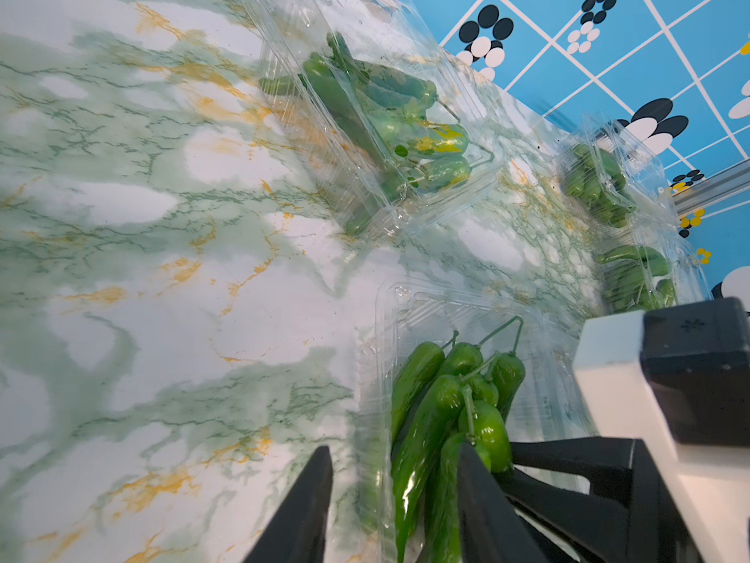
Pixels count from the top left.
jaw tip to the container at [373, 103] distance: 21 cm.
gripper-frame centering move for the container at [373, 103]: Left: 1 cm; up: 8 cm.
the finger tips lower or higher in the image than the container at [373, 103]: Lower.
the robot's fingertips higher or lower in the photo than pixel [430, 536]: Higher.
